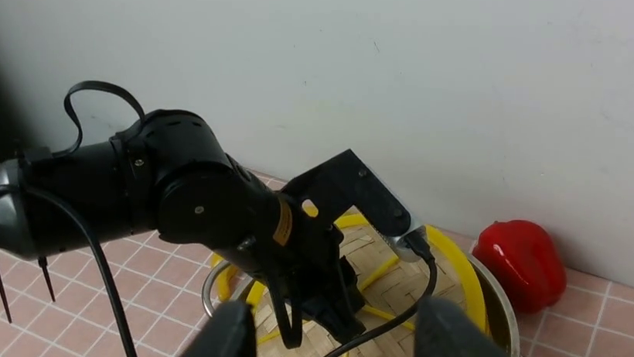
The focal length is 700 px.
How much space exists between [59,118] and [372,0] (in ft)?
2.436

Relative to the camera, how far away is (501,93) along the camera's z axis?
659mm

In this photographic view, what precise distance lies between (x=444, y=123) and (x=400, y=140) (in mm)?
68

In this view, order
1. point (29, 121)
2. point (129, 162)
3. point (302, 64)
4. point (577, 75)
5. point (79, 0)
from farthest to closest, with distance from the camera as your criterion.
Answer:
point (29, 121)
point (79, 0)
point (302, 64)
point (577, 75)
point (129, 162)

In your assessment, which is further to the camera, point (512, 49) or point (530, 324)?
point (530, 324)

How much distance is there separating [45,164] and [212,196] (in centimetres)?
9.5

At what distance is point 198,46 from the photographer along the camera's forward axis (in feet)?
2.861

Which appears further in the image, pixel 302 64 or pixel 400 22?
pixel 302 64

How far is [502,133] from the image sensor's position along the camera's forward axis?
690mm

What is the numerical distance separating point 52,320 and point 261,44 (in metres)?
0.422

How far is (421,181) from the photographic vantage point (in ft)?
2.630

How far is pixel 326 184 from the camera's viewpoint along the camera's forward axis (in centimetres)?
53.5

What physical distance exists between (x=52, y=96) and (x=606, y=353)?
0.933 m

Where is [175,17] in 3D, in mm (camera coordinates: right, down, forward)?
(-174, -198, 858)

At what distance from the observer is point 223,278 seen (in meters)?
0.820

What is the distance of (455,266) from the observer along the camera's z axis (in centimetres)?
64.3

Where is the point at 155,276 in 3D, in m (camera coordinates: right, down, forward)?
(-0.203, 0.123, 0.878)

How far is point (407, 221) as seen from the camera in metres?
0.519

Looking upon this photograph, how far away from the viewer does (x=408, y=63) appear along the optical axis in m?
0.697

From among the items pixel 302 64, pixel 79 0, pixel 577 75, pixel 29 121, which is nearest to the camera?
pixel 577 75

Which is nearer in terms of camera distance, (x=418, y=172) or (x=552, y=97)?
(x=552, y=97)

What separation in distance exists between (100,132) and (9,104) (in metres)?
0.248

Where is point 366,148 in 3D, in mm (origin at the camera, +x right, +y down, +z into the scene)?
(57, -35, 817)
